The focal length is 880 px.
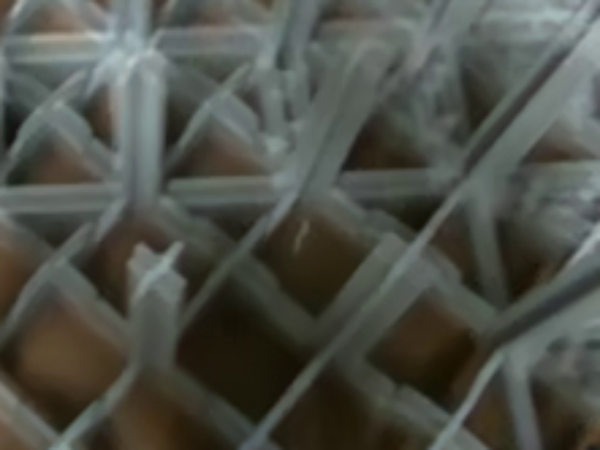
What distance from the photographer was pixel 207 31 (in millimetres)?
298

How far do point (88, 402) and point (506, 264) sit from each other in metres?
0.14

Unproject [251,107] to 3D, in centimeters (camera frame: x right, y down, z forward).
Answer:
(-1.7, -3.9, 29.3)

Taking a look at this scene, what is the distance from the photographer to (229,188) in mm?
279

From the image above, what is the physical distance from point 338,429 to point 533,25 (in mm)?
152

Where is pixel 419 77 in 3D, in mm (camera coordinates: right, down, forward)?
(37, -49, 302)

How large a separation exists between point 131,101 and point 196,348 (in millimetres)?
91

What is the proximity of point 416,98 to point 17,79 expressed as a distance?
0.13 metres

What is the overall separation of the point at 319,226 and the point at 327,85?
0.07m

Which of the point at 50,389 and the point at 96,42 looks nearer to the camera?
the point at 50,389

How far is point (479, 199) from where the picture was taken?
0.29m

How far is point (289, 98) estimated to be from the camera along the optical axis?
0.969 feet

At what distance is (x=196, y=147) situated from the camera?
11.40 inches

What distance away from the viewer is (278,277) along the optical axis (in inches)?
11.20

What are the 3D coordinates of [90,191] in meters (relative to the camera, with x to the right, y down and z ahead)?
(-0.066, -0.011, 0.270)

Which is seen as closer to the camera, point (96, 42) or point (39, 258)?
point (39, 258)

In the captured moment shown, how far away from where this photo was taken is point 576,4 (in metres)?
0.32

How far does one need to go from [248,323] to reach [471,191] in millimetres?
80

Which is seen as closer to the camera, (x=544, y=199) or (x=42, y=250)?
(x=42, y=250)

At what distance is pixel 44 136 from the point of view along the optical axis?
278mm

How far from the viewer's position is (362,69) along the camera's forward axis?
21.5cm
